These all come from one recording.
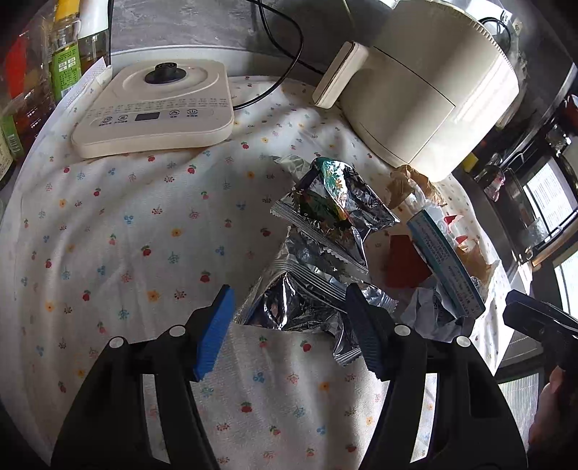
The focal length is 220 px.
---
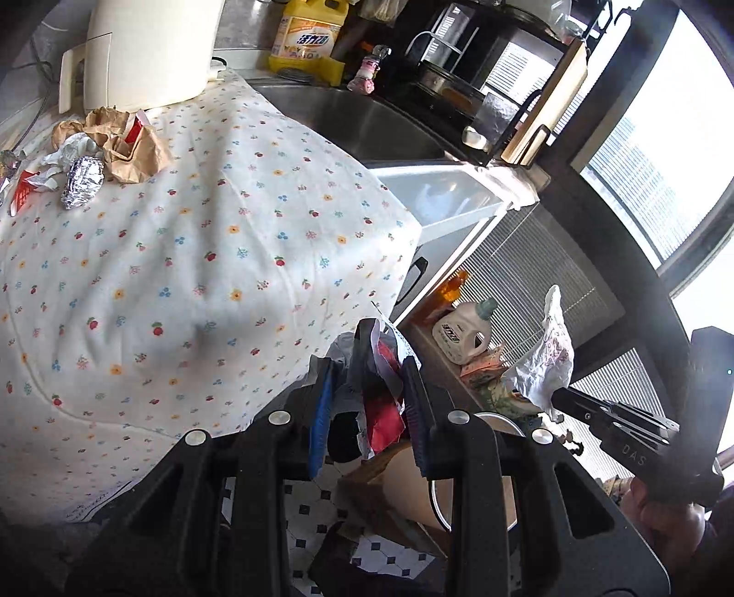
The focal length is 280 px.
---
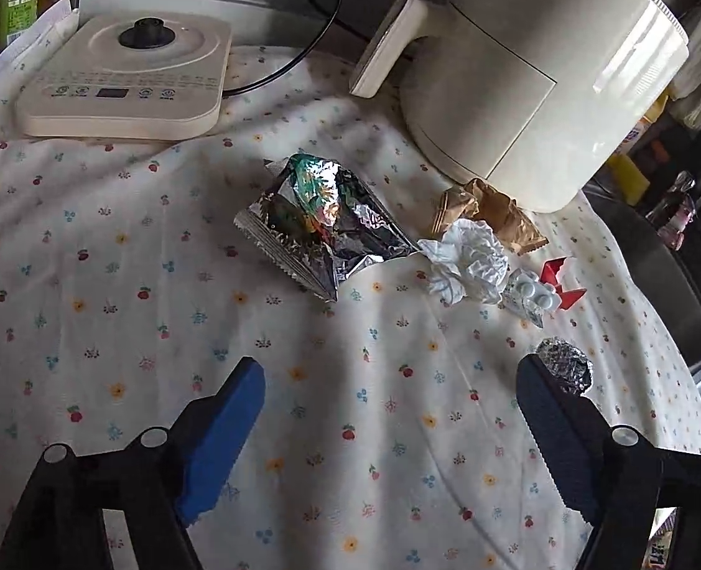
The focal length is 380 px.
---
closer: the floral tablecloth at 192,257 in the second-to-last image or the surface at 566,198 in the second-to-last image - the floral tablecloth at 192,257 in the second-to-last image
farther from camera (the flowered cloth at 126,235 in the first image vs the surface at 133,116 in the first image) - the surface at 133,116 in the first image
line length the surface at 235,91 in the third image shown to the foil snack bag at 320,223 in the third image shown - 7 in
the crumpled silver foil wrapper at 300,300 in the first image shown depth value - 5 in
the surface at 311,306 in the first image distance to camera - 5 in
